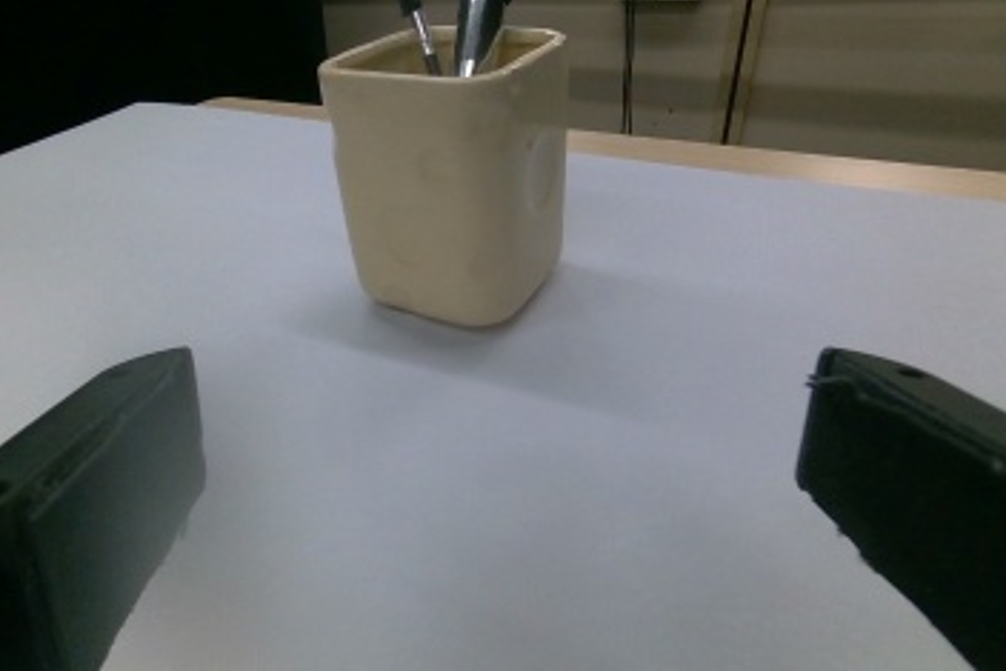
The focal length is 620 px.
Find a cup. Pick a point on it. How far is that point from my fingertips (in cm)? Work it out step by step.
Where the fingertips would meet: pixel (491, 362), depth ≈ 11.2 cm
Cup: pixel (452, 169), depth ≈ 22.4 cm
Ahead = object depth - fingertip depth = 22.4 - 11.2 = 11.2 cm
Right of the fingertips ≈ -0.5 cm
Down from the fingertips ≈ -6.3 cm
Total distance = √(ahead² + right² + down²) = √(11.2² + (-0.5)² + (-6.3)²) = 12.9 cm
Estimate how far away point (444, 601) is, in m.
0.17
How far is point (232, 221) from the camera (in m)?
0.39
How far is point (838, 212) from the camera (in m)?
0.33
